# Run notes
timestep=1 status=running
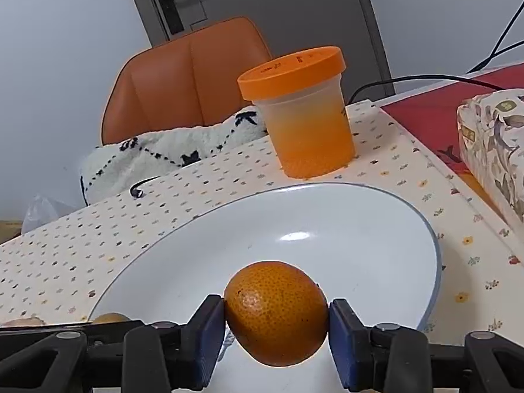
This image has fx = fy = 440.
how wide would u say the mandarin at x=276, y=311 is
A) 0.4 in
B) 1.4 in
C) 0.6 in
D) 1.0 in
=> B) 1.4 in
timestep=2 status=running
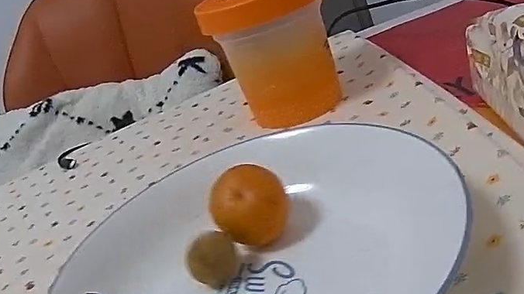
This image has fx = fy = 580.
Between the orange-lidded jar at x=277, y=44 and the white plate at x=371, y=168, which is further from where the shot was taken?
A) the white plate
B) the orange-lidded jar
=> B) the orange-lidded jar
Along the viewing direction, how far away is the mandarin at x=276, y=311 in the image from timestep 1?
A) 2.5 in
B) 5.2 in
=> B) 5.2 in
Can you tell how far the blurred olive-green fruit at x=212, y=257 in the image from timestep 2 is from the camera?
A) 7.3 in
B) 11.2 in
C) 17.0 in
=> B) 11.2 in
